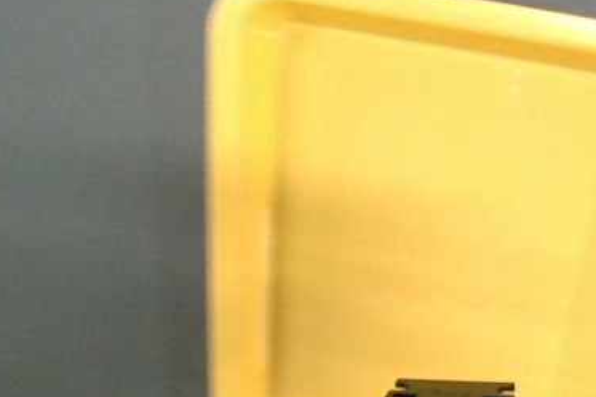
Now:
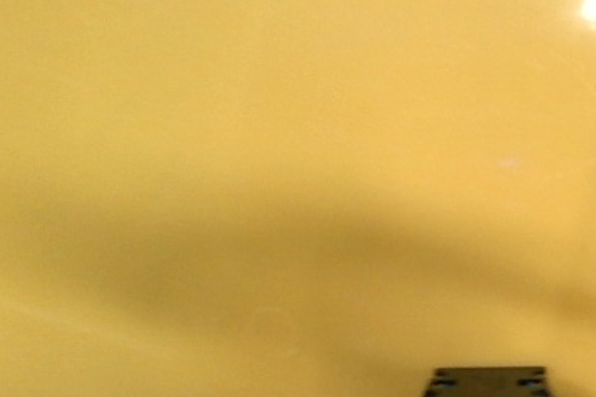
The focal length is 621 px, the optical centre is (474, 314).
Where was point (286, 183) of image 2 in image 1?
[457, 183]
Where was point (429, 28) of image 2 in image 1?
[524, 108]
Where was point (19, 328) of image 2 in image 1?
[322, 262]
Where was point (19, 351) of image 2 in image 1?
[321, 273]
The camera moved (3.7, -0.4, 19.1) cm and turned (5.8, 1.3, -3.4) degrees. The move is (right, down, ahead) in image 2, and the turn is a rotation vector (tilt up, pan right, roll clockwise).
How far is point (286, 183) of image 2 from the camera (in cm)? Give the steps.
Same point in image 1: (457, 183)
Lens distortion: small
Corrected for the turn = (457, 183) rotated by (-5.8, -1.3, 3.4) degrees = (449, 246)
Parallax in x = 449 − 286 = 163 px
Pixels from centre = 449 − 474 = -25 px
Depth = (focal length × move right − pixels from centre × move ahead) / parallax = (621 × 3.7 − (-25) × 19.1) / 163 = (2297.7 − (-477.5)) / 163 = 2775.2 / 163 = 17.0 cm
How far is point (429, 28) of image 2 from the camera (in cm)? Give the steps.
Same point in image 1: (524, 108)
Lens distortion: small
Corrected for the turn = (524, 108) rotated by (-5.8, -1.3, 3.4) degrees = (519, 179)
Parallax in y = 179 − 28 = 151 px
Pixels from centre = 179 − 314 = -135 px
Depth = (focal length × move down − pixels from centre × move ahead) / parallax = (621 × (-0.4) − (-135) × 19.1) / 151 = (-248.4 − (-2578.5)) / 151 = 2330.1 / 151 = 15.4 cm
